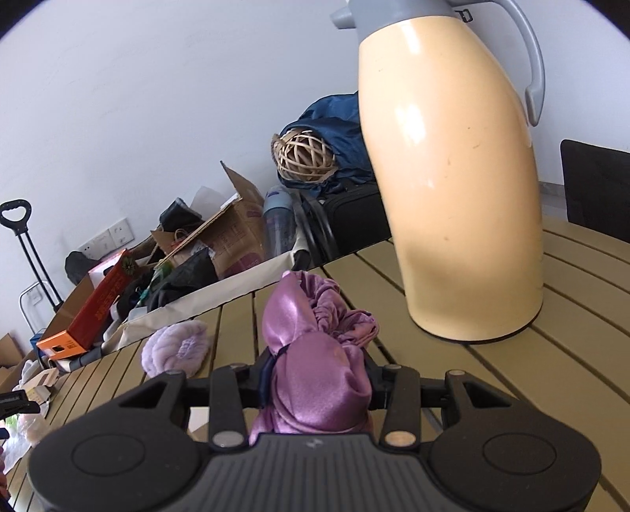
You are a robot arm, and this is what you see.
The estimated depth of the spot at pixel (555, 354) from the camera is 16.2 centimetres.
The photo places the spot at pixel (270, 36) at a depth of 75.8 centimetres.
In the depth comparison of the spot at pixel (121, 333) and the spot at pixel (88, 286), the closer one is the spot at pixel (121, 333).
